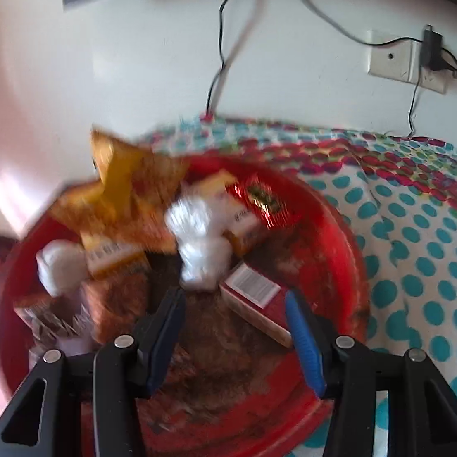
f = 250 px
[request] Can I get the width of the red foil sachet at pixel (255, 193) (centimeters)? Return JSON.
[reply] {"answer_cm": 2.4}
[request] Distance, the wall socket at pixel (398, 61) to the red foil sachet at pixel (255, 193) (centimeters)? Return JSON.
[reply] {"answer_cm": 38.4}
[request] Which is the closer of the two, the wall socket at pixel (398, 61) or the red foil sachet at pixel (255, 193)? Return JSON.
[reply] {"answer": "red foil sachet"}
